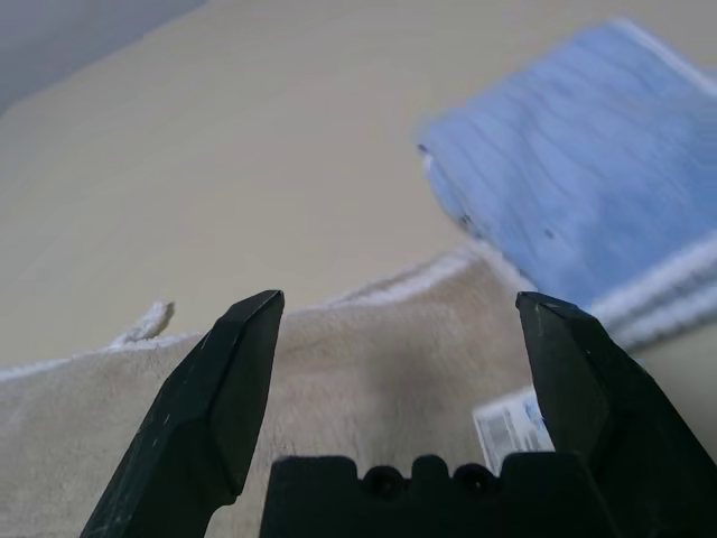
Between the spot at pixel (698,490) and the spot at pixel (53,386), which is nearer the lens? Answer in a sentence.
The spot at pixel (698,490) is nearer.
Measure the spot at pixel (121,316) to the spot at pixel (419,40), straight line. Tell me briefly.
33.6 cm
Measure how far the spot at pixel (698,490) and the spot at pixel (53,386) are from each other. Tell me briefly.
Roughly 31.4 cm.
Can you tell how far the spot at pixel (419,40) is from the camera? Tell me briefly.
39.5 cm or so.
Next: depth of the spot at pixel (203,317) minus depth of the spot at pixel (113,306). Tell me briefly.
Approximately -4.2 cm.
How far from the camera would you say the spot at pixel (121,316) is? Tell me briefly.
Depth: 29.7 cm.
